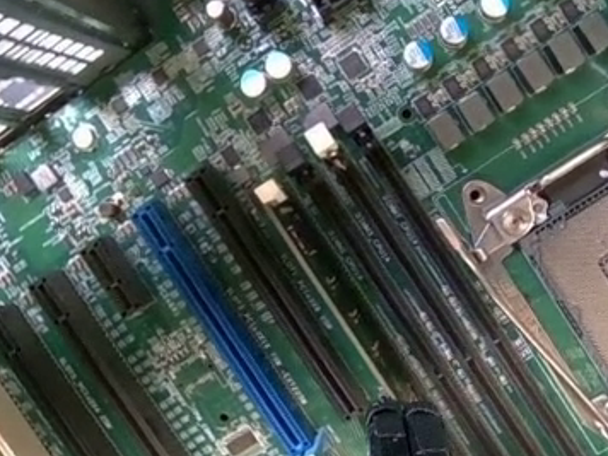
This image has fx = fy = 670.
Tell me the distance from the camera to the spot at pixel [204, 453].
0.224m.
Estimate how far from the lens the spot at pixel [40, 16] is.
0.161m.
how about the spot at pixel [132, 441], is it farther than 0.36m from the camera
No.
